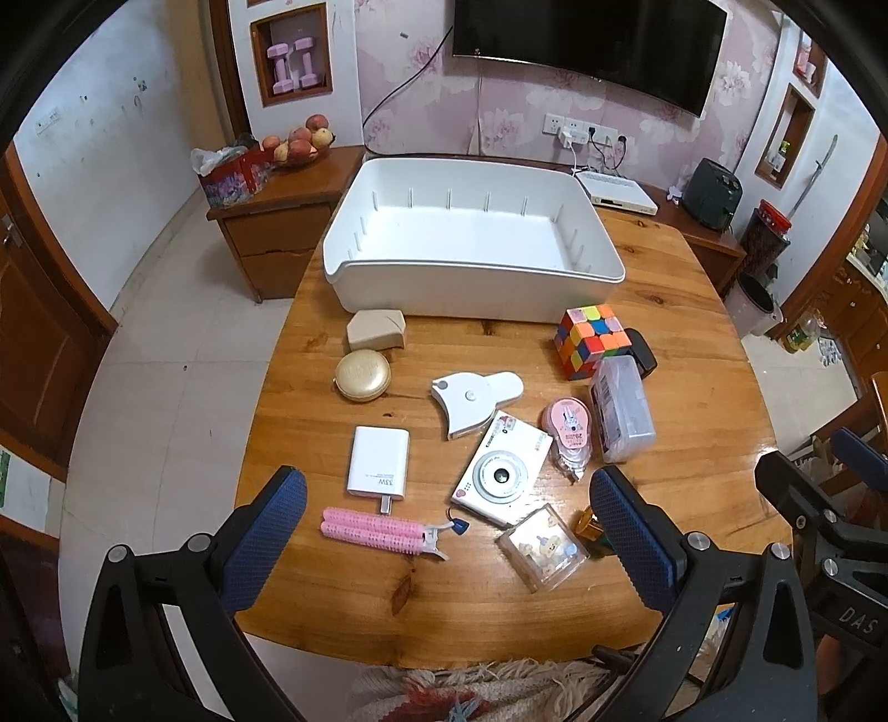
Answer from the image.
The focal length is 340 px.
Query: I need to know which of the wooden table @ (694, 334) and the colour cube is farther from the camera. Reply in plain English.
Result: The wooden table is deeper.
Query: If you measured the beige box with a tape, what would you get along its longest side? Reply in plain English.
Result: around 5.9 centimeters
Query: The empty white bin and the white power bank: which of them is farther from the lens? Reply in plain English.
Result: The empty white bin is further.
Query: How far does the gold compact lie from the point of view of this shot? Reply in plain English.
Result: The gold compact sits about 30.9 centimeters away.
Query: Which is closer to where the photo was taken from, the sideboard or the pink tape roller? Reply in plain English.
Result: The pink tape roller is nearer the lens.
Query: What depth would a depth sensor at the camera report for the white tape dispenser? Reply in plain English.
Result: Close to 29.8 centimeters.
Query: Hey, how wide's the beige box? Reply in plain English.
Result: Probably around 4.2 centimeters.
